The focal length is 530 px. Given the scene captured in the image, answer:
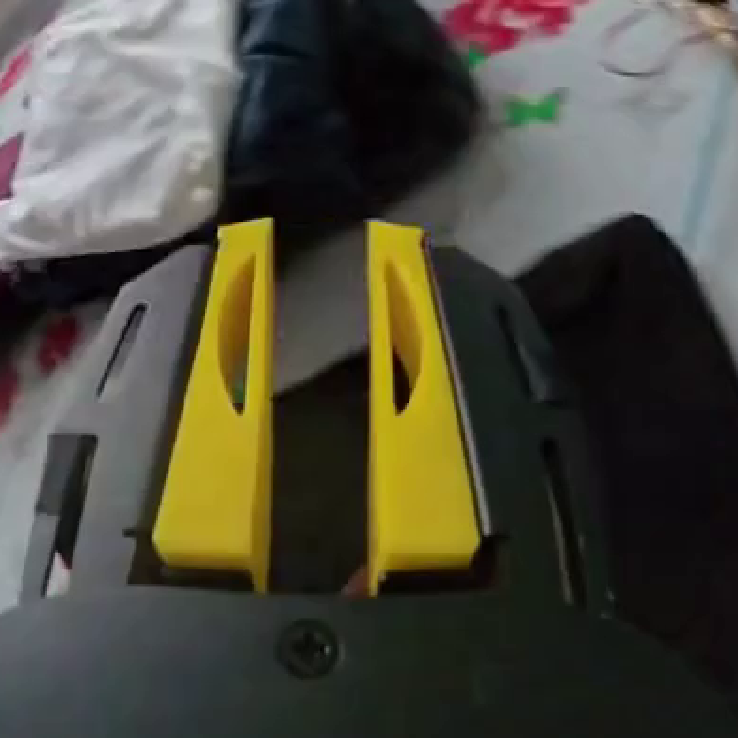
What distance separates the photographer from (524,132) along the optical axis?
391mm

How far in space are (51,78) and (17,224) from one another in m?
0.171

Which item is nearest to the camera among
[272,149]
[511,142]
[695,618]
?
[695,618]

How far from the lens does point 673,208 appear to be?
0.326m

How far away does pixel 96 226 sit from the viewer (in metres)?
0.354

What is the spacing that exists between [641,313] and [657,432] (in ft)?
0.219

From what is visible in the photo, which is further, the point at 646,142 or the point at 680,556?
the point at 646,142

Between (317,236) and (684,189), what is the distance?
29.9 cm

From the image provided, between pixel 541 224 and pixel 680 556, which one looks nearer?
pixel 680 556

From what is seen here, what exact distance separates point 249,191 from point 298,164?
43 mm

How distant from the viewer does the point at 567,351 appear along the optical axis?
301mm

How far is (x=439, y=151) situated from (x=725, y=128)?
22.7cm

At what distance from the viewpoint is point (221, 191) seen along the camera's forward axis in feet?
1.114

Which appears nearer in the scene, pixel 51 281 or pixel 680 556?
pixel 680 556

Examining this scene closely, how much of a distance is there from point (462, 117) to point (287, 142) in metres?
0.155

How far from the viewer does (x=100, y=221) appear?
35.4 centimetres

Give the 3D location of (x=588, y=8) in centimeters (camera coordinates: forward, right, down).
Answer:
(39.1, 21.7, -31.5)

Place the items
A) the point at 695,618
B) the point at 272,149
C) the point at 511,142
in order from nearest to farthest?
1. the point at 695,618
2. the point at 272,149
3. the point at 511,142

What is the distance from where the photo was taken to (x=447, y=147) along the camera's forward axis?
0.400 metres

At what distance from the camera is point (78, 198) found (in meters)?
0.357

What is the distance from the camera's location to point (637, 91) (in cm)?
35.5

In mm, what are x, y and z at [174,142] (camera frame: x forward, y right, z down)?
(339, -141, -161)

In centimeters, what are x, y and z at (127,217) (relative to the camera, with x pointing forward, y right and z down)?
(34.8, -17.8, -10.6)
